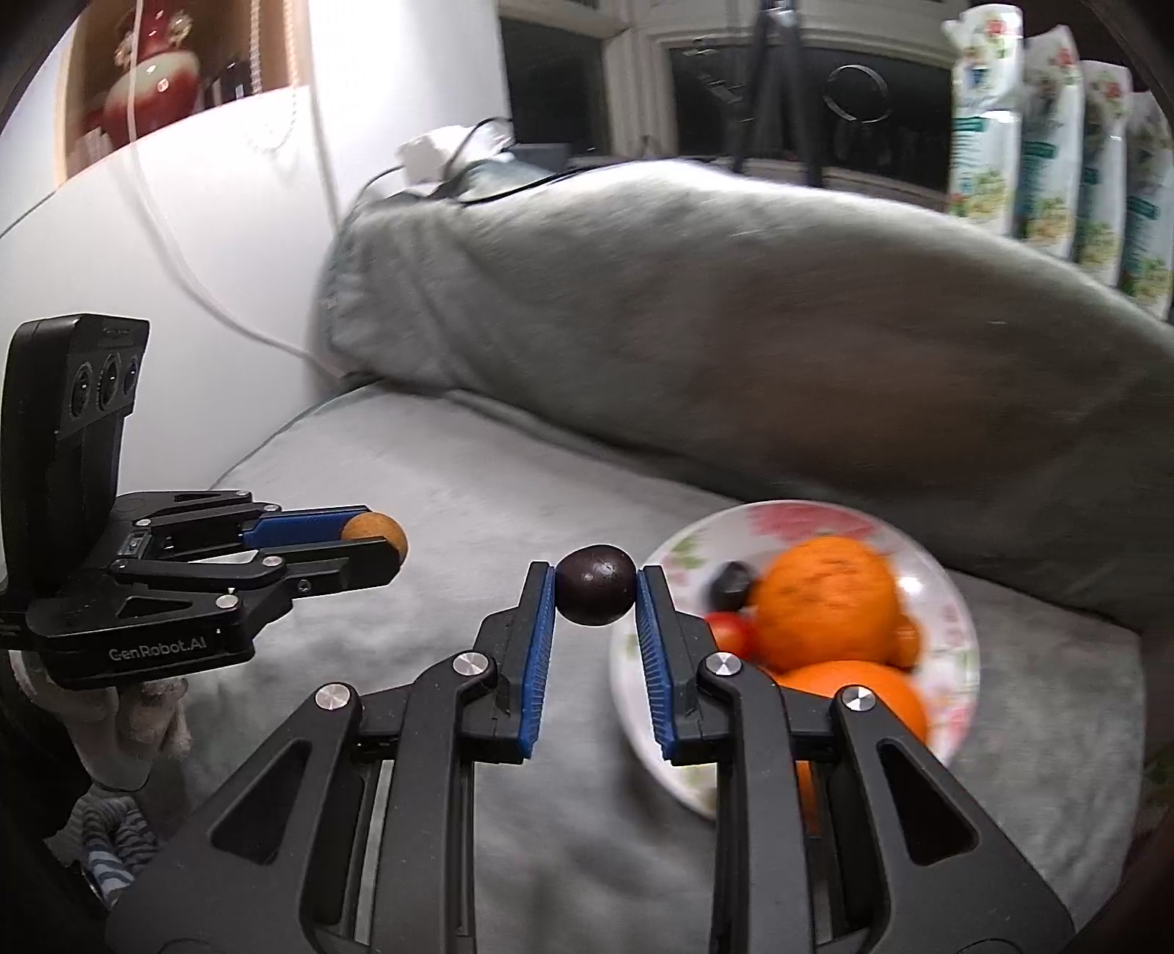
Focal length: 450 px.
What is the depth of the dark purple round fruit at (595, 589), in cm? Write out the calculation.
True span ≈ 2.2 cm
Opposite edges: (595, 544), (595, 626)
Span in the image = 626 − 544 = 82 px
Depth = focal length × true span / span in the image = 450 × 2.2 / 82 = 12.1 cm
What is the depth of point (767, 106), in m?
1.36
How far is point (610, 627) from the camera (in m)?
0.23
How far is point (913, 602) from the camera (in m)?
0.18
